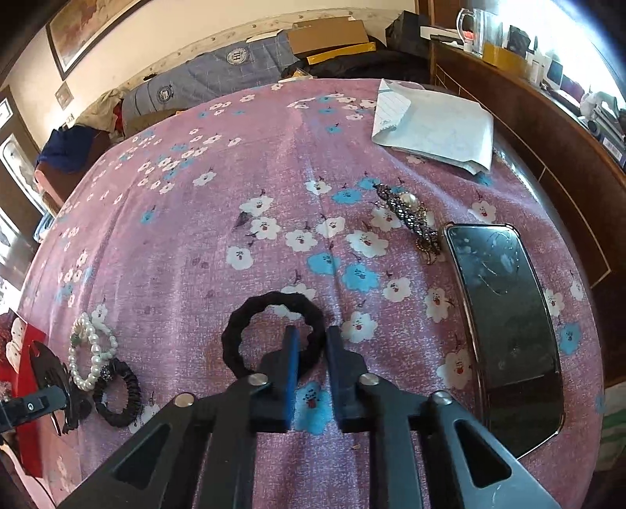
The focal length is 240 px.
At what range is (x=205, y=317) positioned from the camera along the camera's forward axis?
146 millimetres

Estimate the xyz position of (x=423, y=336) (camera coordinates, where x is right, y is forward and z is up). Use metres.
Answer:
(0.064, 0.120, -0.037)

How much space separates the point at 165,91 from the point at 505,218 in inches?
73.17

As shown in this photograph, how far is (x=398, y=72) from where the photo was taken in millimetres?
734

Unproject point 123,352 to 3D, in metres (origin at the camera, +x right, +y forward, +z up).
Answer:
(-0.146, 0.140, -0.065)

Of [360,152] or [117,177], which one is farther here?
[117,177]

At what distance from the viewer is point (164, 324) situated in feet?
0.483

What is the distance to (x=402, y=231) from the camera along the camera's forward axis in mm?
156

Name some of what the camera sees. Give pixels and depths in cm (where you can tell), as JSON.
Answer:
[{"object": "jewelled brooch", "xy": [411, 215], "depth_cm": 15.6}, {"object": "white envelope", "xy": [434, 125], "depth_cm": 21.0}, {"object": "pearl bracelet", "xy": [92, 349]}, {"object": "clip", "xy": [55, 376]}, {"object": "phone", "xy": [509, 325], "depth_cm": 10.4}, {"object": "black hair tie", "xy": [274, 329]}]

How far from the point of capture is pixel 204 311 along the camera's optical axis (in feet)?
0.485

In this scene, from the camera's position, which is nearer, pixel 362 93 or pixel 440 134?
pixel 440 134

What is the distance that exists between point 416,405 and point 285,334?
68 mm

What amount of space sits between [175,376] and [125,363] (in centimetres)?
5.0

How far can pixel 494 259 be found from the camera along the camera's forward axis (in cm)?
12.6

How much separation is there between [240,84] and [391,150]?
134.7cm

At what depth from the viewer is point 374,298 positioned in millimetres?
136

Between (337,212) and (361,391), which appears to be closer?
(361,391)

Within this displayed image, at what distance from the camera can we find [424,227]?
0.152m
